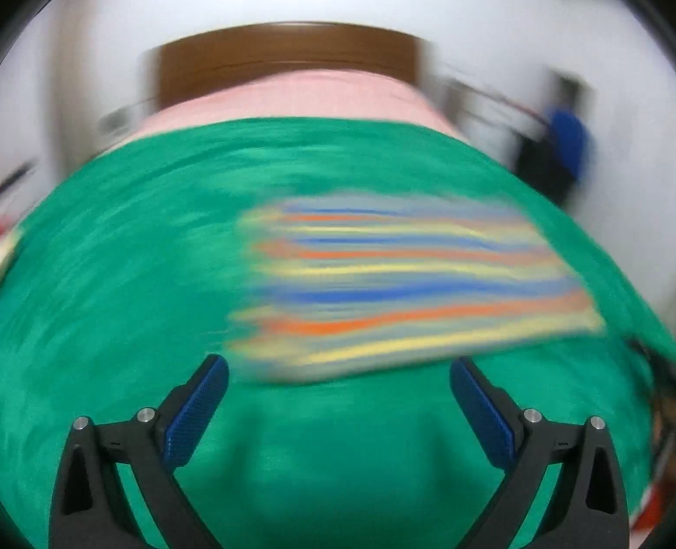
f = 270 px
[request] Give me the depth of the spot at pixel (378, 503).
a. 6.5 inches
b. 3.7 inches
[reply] b
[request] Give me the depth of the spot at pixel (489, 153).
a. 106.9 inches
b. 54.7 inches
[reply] b
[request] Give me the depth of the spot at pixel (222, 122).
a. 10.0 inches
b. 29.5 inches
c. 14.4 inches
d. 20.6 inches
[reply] b
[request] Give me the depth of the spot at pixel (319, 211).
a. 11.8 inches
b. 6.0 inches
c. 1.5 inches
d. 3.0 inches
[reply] a
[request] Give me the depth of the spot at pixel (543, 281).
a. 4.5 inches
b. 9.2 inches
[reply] b
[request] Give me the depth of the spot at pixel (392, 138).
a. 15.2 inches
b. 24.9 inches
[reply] b
